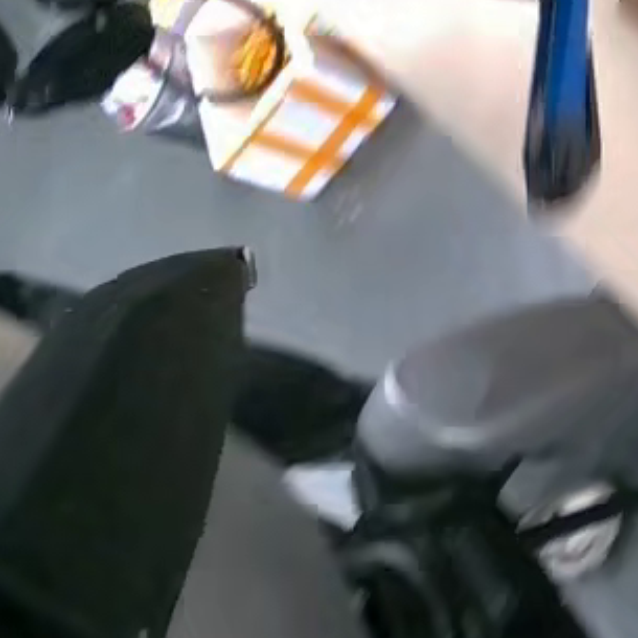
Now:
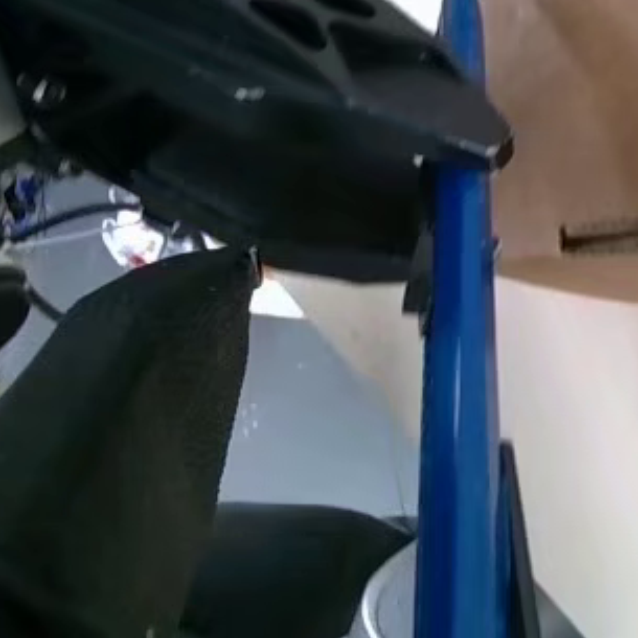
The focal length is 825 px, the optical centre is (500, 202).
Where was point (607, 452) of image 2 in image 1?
out of view
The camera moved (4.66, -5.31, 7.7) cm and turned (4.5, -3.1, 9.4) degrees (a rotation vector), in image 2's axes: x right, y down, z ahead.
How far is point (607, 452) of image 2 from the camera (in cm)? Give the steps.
Same point in image 1: out of view, so can't triangulate
Depth ≈ 19.1 cm
